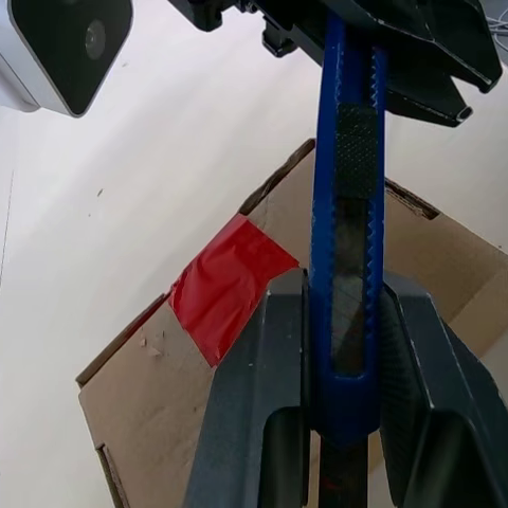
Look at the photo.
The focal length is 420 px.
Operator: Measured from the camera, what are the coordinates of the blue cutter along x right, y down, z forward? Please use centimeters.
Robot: (0.8, -0.7, 8.6)
